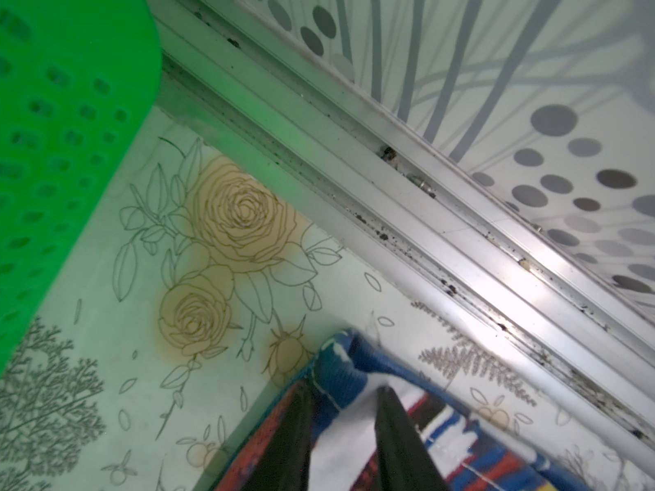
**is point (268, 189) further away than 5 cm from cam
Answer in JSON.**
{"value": true}

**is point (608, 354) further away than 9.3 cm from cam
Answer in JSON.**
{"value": true}

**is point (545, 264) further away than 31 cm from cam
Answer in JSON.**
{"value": false}

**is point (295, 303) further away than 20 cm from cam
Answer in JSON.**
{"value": false}

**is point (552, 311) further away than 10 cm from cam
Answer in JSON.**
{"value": true}

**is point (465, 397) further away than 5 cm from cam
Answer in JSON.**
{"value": true}

